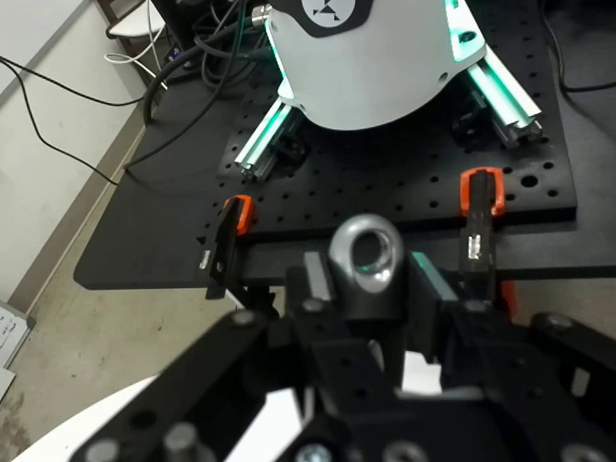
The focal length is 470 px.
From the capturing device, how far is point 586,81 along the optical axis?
399mm

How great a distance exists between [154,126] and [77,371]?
1.12 metres

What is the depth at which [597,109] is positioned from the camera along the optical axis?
37.9 cm

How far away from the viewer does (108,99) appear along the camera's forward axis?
72.83 inches

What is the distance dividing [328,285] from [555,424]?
0.234 ft

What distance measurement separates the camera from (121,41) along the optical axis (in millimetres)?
1830

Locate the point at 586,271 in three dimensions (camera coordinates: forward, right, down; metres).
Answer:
(0.313, 0.177, 0.026)

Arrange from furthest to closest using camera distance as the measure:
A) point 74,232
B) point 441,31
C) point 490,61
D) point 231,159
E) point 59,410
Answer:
point 74,232
point 59,410
point 231,159
point 490,61
point 441,31

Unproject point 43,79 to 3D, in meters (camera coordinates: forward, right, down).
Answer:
(1.595, -0.927, -0.531)

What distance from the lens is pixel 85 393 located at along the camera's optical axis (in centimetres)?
135.4

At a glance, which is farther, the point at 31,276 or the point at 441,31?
the point at 31,276

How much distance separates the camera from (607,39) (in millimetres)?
417

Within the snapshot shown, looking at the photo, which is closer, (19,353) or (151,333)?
(151,333)

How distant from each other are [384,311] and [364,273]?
0.01m

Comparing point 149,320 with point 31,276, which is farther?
point 31,276

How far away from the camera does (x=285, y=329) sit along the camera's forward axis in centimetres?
12.5

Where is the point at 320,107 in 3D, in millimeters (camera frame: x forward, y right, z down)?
(405, 10, -106)

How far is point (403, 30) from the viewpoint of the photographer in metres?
0.35

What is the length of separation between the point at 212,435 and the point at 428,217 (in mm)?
289

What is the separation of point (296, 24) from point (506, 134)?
176 millimetres

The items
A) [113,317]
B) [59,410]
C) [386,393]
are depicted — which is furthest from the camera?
[113,317]

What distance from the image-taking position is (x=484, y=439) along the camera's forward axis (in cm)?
8.8

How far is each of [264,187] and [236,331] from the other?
338 millimetres
